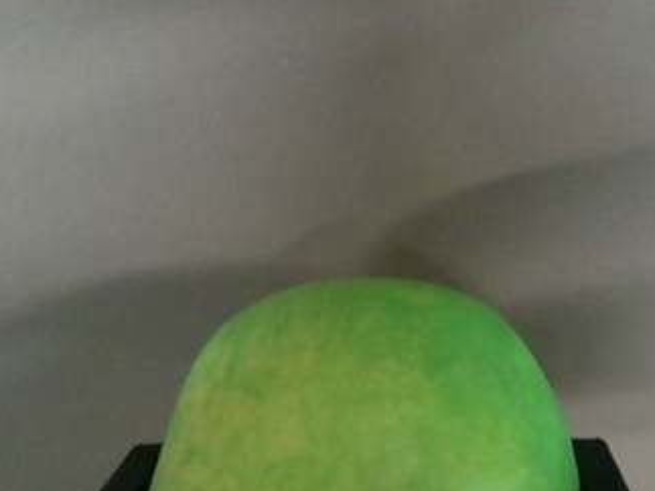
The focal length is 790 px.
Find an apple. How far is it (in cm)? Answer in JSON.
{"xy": [366, 489], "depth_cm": 11.4}
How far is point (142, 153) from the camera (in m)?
0.168
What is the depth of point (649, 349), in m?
0.193
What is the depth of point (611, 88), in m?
0.163
